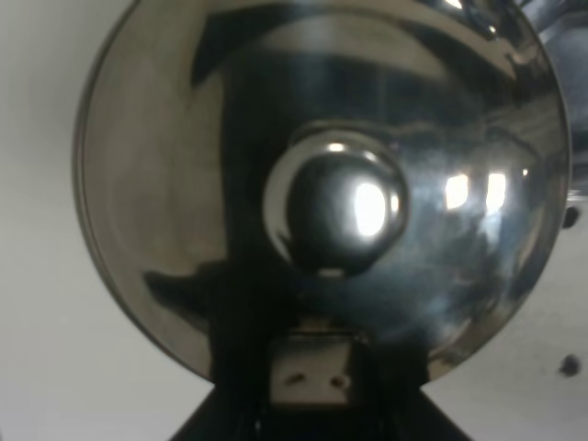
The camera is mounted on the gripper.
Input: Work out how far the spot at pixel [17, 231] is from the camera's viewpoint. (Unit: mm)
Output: 330 mm, roughly.
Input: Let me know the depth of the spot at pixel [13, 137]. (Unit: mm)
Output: Estimated at 311 mm.
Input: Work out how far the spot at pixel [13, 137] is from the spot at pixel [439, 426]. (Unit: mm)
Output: It comes to 299 mm.
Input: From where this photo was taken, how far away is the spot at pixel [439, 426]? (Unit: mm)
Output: That's 85 mm.
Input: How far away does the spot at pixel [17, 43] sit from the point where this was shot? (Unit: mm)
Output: About 293 mm.
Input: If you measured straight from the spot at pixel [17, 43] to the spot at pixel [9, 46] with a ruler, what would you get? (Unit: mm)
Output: About 6 mm apart.
